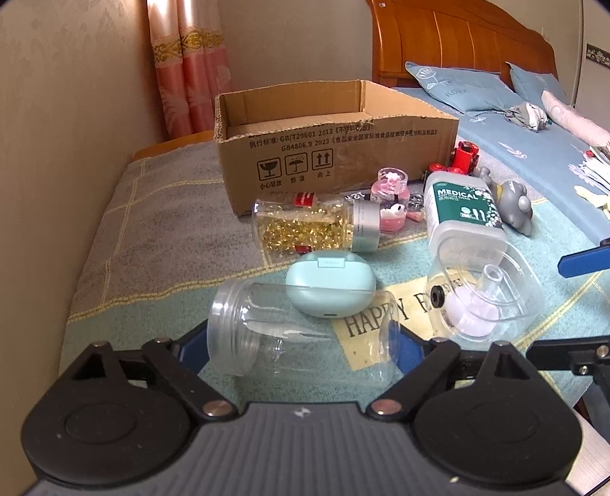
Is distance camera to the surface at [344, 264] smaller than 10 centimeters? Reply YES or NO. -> NO
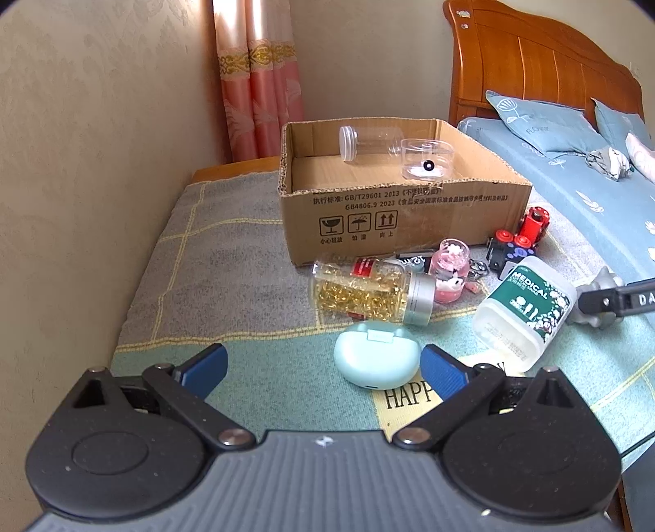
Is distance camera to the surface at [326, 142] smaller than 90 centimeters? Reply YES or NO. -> YES
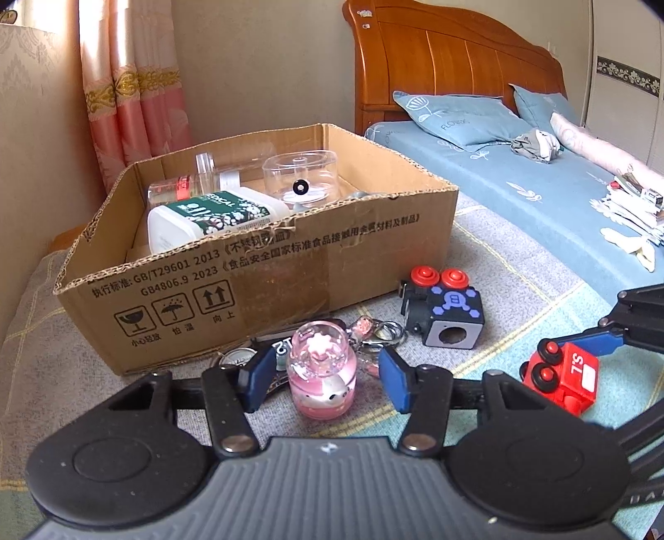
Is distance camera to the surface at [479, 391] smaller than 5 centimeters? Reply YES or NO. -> NO
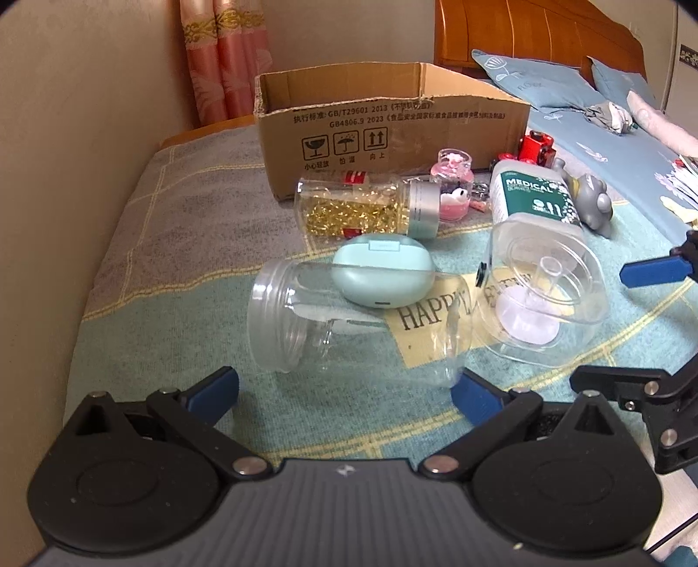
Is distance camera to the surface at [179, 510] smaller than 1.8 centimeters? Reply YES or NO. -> NO
